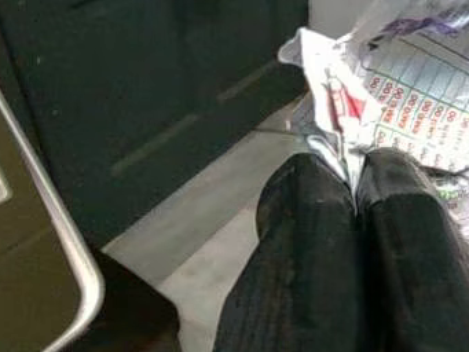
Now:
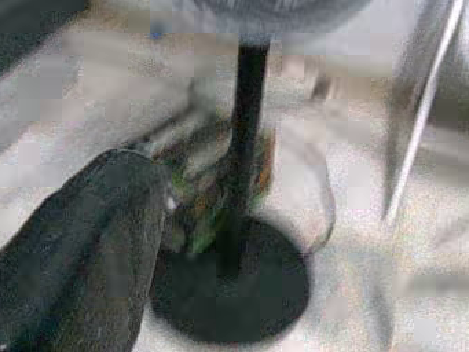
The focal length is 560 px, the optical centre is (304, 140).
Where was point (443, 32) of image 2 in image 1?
out of view
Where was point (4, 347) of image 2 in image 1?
on the gripper
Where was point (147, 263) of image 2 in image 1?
on the gripper
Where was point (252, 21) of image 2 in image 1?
out of view
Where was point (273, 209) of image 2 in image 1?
out of view
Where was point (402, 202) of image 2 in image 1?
out of view
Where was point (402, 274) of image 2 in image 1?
out of view
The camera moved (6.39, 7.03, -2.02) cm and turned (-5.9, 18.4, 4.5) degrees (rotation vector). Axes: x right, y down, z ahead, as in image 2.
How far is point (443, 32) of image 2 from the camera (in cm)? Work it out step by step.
Match in image 1: out of view, so can't triangulate
Depth by eye ~ 98.6 cm
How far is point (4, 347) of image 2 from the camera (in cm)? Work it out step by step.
Match in image 1: it moves with the camera, so can't triangulate
Depth by eye ~ 5.5 cm
